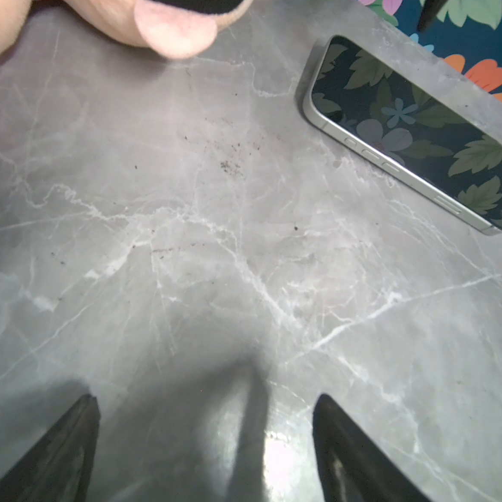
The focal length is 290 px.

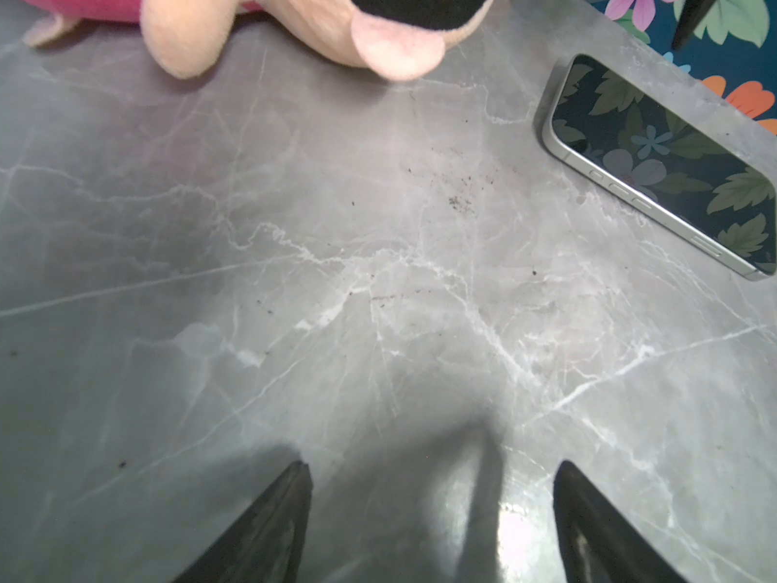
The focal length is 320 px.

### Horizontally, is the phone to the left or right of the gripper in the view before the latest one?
right

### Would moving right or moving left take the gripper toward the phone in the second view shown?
right

